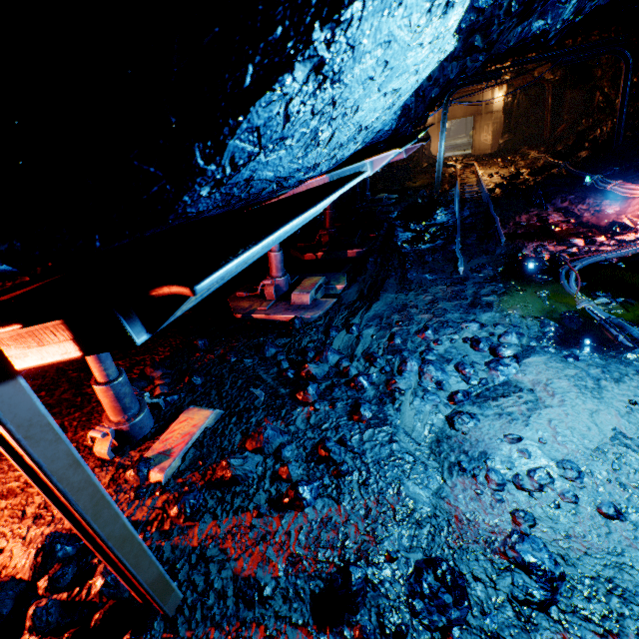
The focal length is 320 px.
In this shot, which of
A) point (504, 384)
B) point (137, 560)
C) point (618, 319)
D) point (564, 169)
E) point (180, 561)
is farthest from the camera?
point (564, 169)

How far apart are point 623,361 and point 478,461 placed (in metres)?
2.09

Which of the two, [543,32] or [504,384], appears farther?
[543,32]

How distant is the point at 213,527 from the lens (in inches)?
90.4

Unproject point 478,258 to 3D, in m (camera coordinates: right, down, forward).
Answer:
(3.12, -1.20, 6.25)

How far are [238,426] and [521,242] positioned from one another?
6.69m

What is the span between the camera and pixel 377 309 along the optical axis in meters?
5.06

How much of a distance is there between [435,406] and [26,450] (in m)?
3.03

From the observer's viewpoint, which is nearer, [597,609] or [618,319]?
[597,609]

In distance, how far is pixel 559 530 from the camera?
2.04 metres

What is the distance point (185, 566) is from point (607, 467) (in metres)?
3.04

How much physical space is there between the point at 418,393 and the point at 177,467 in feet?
7.89

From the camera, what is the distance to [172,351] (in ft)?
14.8

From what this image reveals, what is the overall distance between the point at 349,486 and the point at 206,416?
1548mm

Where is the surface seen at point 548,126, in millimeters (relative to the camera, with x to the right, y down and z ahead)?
(12596, -10620, 17562)

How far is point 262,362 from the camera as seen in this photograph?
13.6ft

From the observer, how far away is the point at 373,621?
177 centimetres

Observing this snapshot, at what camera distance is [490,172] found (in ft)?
47.8

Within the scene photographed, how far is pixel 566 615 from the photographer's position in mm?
1700

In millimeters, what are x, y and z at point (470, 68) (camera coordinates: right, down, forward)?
(2195, -3644, 4637)

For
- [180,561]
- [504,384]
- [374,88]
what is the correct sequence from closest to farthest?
1. [374,88]
2. [180,561]
3. [504,384]

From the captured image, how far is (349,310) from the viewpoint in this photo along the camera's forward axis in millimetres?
5148

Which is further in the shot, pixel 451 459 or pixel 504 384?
pixel 504 384
